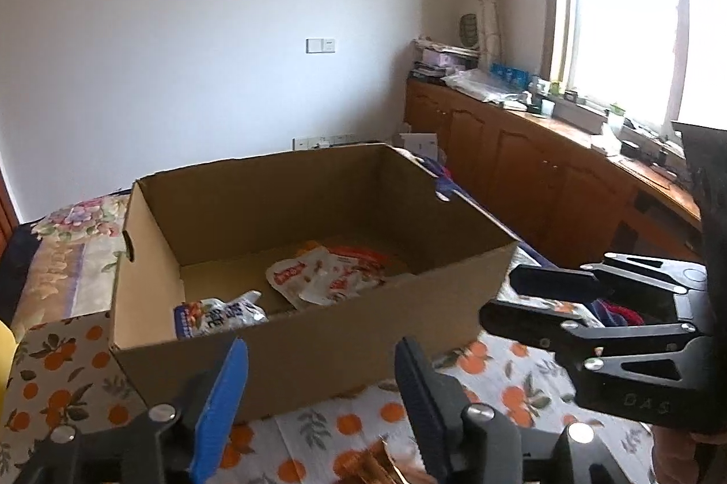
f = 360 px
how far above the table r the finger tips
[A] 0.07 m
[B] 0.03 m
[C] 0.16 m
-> C
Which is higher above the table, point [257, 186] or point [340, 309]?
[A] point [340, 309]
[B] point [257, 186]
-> A
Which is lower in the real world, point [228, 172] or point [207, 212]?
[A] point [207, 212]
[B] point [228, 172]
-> A
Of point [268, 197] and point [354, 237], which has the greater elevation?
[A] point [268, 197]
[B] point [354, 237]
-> A
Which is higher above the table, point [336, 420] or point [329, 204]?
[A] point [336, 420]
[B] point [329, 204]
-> B
